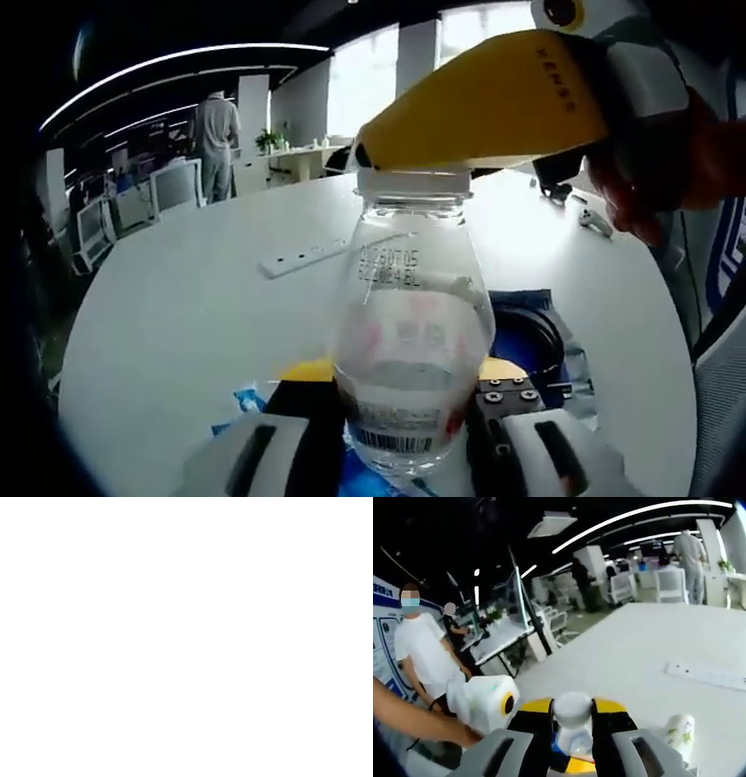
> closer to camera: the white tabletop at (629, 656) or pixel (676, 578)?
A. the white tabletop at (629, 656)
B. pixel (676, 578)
A
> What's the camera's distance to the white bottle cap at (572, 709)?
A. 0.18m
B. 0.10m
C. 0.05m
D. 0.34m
B
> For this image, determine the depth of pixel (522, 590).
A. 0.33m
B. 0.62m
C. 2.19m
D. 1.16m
B
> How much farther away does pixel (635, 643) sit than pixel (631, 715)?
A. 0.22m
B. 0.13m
A
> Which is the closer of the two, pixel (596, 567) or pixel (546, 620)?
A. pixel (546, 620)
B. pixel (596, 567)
A
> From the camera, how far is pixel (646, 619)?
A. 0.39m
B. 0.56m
B
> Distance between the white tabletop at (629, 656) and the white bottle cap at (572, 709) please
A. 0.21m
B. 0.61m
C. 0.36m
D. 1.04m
C
